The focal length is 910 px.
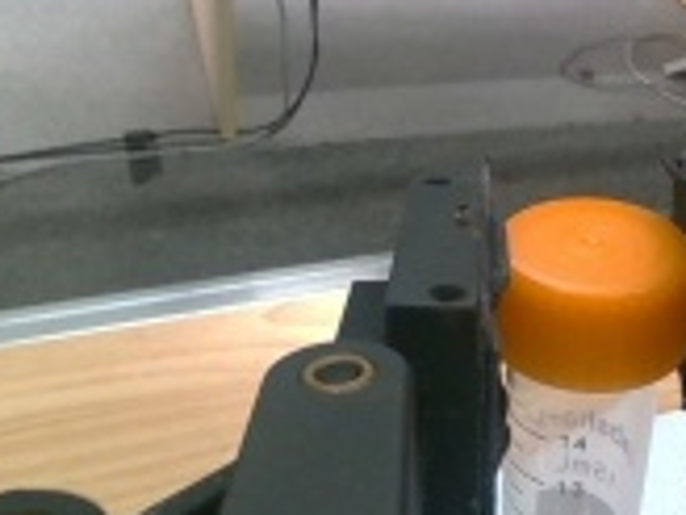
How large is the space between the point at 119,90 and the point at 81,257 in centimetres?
46.8

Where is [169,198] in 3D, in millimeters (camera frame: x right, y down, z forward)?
(-260, -92, 1462)

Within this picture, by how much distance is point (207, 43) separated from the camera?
1.66 meters

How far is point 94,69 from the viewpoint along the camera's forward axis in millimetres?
1767

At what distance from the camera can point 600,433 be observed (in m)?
0.09

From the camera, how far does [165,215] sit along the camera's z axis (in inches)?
56.21

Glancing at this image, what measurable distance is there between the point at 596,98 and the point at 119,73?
2.969 feet

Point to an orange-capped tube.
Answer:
(587, 412)

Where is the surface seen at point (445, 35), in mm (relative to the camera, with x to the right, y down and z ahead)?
(221, -472, 1909)

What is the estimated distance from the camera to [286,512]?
2.31 inches

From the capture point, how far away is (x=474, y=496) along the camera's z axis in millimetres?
79

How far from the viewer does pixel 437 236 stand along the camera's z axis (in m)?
0.09

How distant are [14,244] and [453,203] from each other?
1364mm

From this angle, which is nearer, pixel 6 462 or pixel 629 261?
pixel 629 261

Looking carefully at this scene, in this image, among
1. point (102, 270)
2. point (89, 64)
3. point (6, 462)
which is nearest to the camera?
point (6, 462)

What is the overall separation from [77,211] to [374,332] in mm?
1404

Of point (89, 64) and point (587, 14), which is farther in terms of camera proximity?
point (587, 14)

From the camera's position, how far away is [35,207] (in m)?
1.44
